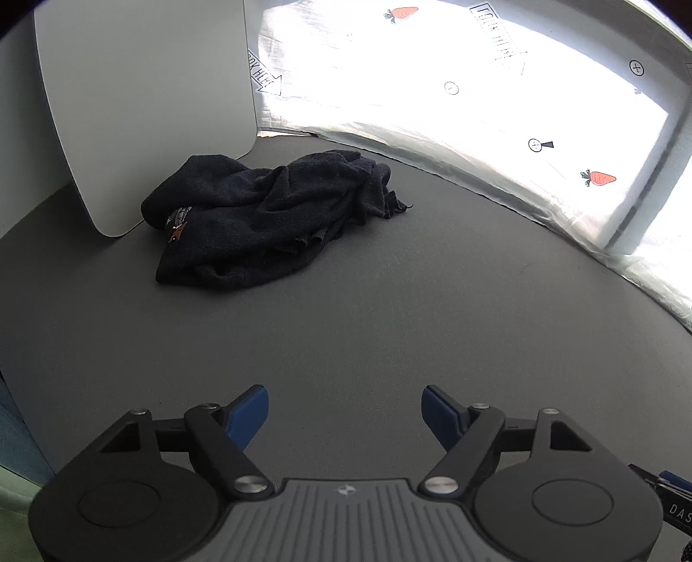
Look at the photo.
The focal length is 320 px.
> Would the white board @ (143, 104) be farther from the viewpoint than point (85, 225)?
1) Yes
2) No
2
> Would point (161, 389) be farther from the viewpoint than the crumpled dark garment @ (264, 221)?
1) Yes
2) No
2
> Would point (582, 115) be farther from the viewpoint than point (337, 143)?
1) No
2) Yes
1
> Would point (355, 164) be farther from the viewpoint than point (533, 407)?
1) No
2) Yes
2
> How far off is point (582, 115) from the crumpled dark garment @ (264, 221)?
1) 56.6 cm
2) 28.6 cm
1
